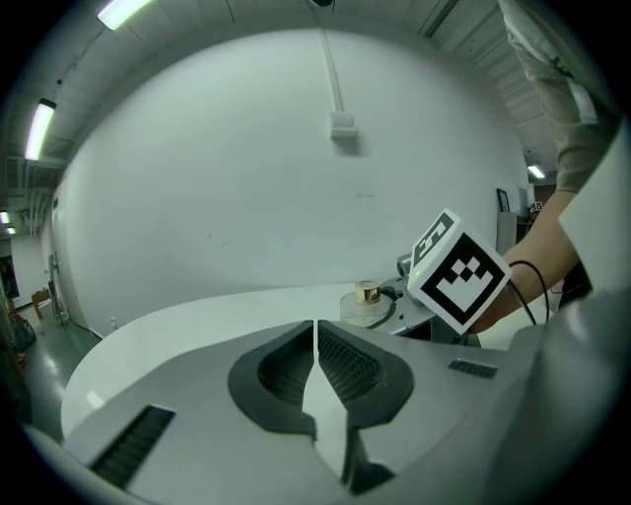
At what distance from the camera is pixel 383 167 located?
1.578 ft

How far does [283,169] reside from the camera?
18.49 inches

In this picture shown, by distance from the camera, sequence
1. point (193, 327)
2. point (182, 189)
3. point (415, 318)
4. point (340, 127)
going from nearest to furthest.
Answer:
1. point (415, 318)
2. point (193, 327)
3. point (340, 127)
4. point (182, 189)

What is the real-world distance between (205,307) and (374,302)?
508mm

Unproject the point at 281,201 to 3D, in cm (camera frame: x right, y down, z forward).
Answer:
(-11.8, -16.8, 48.8)

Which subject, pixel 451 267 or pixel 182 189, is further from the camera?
pixel 182 189

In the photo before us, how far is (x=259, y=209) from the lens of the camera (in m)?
0.49

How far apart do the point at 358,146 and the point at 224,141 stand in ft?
1.66

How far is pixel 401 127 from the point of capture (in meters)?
0.46

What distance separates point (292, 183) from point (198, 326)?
53.4 centimetres

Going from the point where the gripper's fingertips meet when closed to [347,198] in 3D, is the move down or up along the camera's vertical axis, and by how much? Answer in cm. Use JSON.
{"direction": "up", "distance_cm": 23.5}

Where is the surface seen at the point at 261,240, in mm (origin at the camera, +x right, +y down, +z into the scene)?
(-191, -38, 506)

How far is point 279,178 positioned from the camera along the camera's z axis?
1.556 ft

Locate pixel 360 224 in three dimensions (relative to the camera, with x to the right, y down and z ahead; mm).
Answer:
(158, -94, 512)

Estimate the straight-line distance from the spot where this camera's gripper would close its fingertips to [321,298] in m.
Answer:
0.37

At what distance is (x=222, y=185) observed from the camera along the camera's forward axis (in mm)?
468

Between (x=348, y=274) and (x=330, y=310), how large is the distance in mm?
171

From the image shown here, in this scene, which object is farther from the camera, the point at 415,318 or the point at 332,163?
the point at 332,163

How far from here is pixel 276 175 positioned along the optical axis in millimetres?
472

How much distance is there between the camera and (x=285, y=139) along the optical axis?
45.1 cm

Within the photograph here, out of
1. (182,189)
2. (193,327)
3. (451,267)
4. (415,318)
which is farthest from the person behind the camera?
(182,189)

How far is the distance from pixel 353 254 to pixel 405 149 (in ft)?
1.56

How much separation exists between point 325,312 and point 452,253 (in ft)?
1.22

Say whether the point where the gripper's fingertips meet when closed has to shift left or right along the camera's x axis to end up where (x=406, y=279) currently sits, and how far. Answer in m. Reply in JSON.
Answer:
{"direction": "right", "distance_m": 0.097}

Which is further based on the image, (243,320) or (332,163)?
(332,163)

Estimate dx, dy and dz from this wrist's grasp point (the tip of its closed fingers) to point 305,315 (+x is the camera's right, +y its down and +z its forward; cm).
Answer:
(-3.8, 12.8, 28.8)

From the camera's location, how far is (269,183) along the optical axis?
47.6 cm
